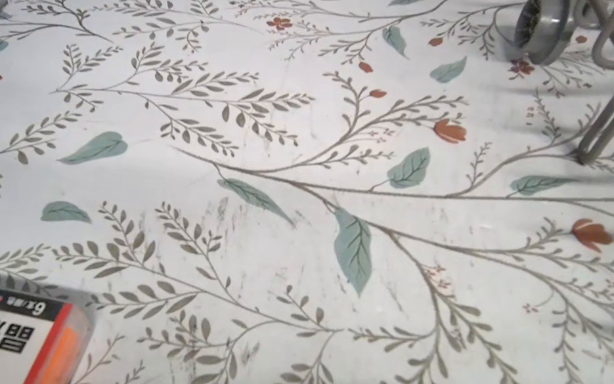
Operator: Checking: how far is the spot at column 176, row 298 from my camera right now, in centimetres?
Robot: 15.9 cm
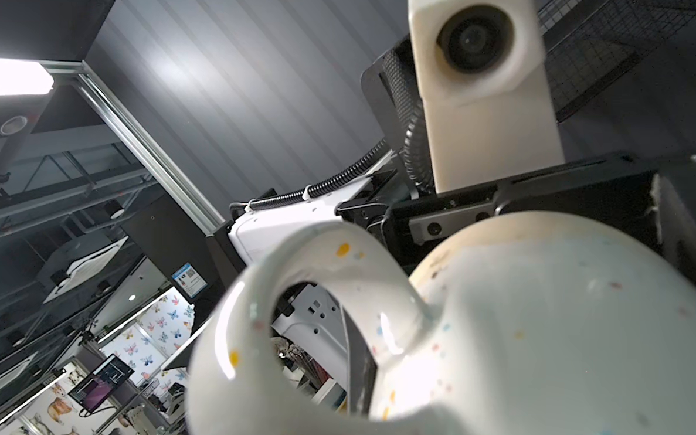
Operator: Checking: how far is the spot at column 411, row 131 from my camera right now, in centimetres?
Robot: 22.6 cm
